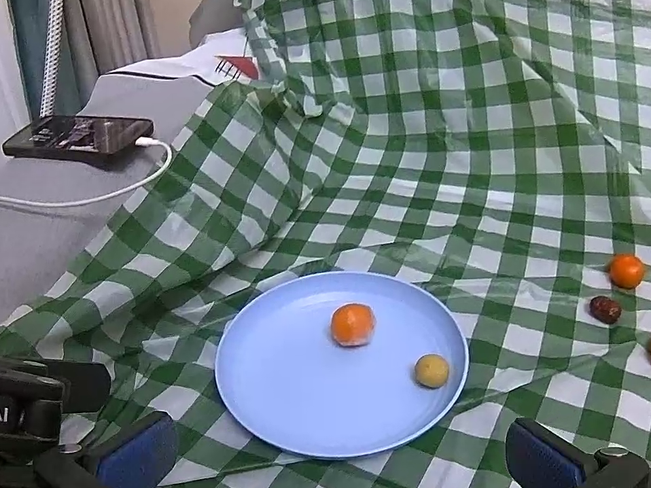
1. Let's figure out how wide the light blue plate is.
7.7 inches
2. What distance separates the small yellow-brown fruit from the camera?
14.9 inches
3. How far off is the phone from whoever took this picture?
16.7 inches
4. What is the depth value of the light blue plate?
15.1 inches
